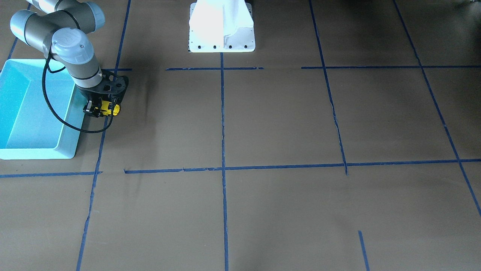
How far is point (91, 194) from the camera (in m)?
0.782
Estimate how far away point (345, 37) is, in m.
1.087
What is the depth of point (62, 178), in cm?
79.9
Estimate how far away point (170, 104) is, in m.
0.921
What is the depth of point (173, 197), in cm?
78.8
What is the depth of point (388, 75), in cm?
101.9
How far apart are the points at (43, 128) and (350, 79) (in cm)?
110.4
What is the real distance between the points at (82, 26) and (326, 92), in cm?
80.3
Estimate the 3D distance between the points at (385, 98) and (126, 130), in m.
0.941
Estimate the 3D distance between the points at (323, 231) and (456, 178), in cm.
49.2
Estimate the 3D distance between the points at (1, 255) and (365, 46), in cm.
140.4
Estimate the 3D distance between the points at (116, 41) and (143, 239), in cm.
75.8
